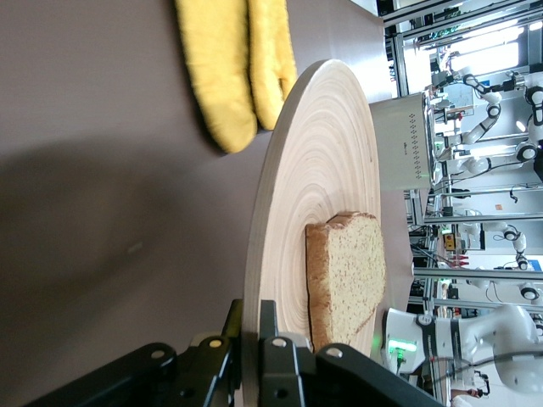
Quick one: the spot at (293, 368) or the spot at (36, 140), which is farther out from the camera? spot at (36, 140)
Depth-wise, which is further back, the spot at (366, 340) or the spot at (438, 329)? spot at (438, 329)
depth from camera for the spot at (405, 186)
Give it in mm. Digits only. 882
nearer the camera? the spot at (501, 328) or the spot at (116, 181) spot at (116, 181)
